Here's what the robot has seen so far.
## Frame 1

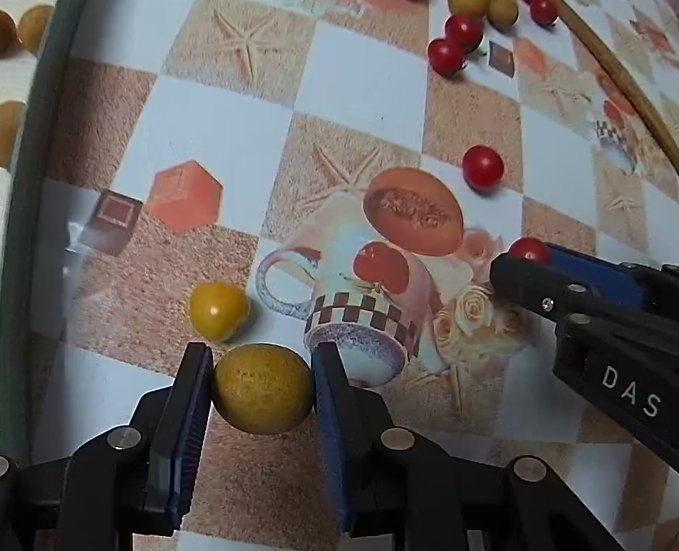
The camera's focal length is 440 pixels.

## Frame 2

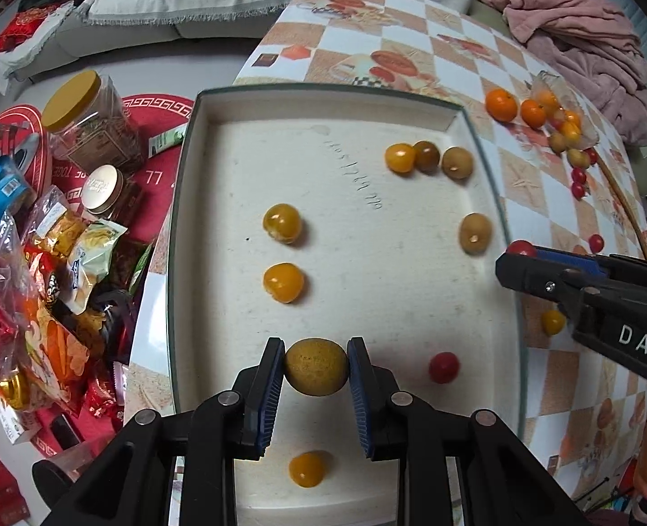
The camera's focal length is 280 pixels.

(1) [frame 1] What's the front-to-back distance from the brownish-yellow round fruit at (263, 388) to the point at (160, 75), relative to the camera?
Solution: The distance from the camera to the point at (160, 75) exceeds that to the brownish-yellow round fruit at (263, 388) by 69 millimetres.
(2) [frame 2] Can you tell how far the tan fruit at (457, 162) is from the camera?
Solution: The scene depth at the tan fruit at (457, 162) is 183 millimetres.
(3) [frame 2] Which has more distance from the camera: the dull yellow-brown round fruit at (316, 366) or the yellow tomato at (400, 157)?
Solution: Measured from the camera, the farther of the yellow tomato at (400, 157) and the dull yellow-brown round fruit at (316, 366) is the yellow tomato.
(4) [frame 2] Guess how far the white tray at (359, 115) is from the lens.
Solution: As far as I can tell, the white tray at (359, 115) is 200 millimetres from the camera.
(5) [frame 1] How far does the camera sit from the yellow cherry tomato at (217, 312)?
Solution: The yellow cherry tomato at (217, 312) has a depth from the camera of 152 millimetres.
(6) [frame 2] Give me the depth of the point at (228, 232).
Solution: Along the camera's viewing axis, the point at (228, 232) is 169 millimetres out.
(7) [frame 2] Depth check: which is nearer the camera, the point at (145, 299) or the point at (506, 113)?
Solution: Of the two, the point at (145, 299) and the point at (506, 113), the one nearest the camera is the point at (145, 299).
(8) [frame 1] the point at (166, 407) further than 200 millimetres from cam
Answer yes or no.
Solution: no
